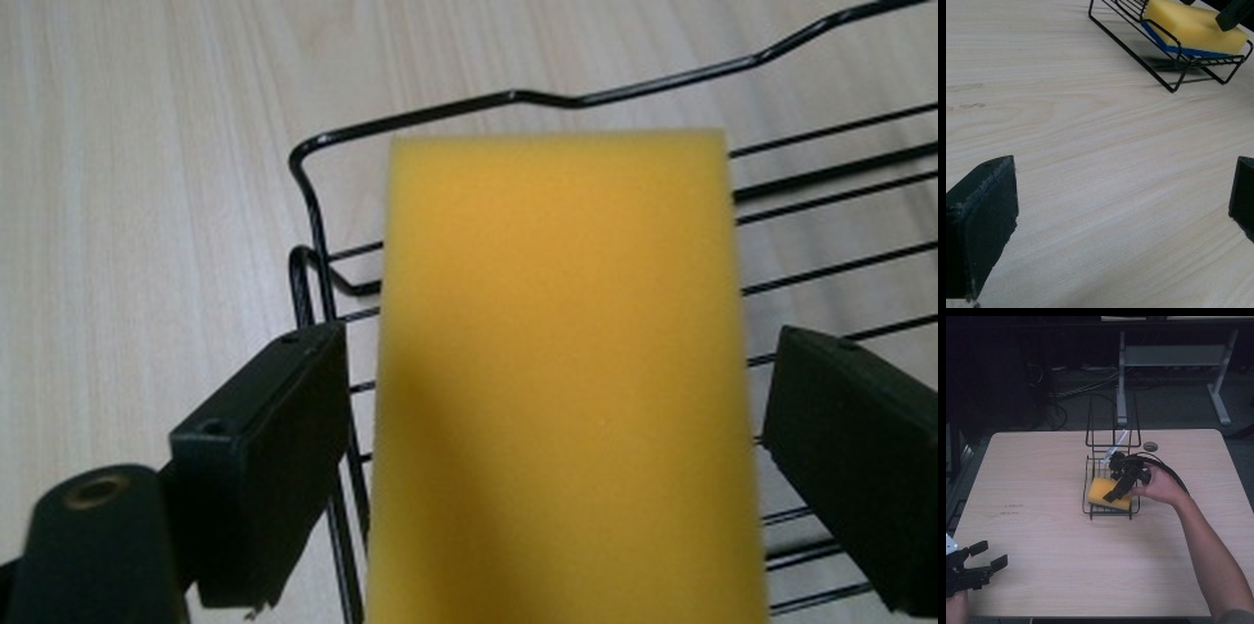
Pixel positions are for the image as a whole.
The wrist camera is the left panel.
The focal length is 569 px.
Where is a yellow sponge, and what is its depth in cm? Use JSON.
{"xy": [559, 377], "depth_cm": 10.5}
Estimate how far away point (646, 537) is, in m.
0.097
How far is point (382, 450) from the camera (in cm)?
10.4
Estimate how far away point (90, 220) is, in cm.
19.5
